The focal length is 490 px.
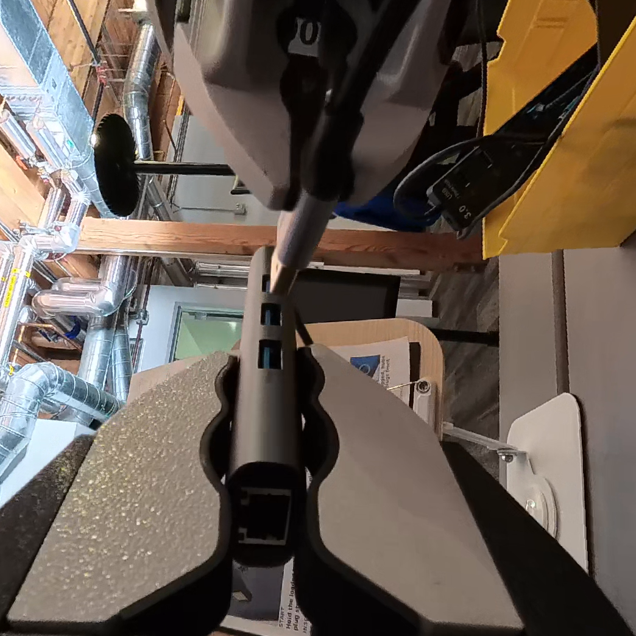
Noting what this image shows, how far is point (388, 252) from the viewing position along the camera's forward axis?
3260mm

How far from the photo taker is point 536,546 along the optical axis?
0.241 ft

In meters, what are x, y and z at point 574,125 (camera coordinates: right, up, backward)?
(0.142, 0.103, -0.314)

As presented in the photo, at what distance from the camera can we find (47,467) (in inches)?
3.10

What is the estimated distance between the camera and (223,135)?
10.9 centimetres

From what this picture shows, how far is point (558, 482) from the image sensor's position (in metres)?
0.461

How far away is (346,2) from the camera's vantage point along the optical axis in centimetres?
14.1

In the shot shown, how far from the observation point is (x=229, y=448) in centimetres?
10.0

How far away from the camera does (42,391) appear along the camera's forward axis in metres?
2.731

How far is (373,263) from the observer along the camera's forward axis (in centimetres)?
334.3
